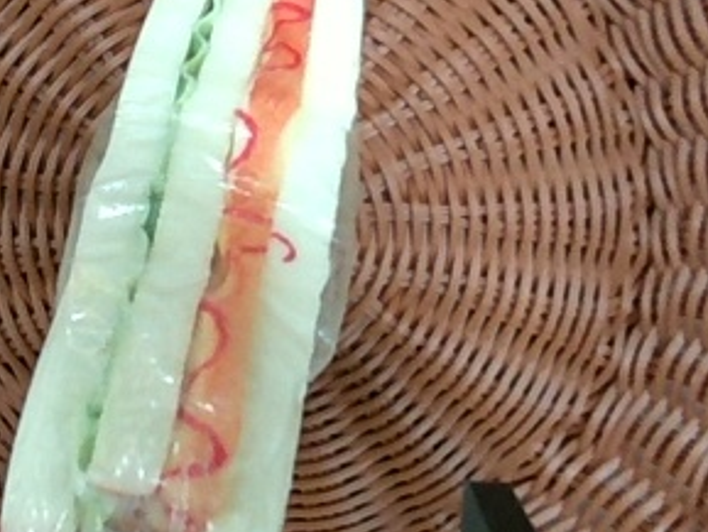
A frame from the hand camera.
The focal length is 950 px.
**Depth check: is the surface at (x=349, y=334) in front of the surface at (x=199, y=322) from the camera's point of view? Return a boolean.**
False

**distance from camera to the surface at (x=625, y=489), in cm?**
26.7

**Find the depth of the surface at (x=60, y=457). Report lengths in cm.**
15.7

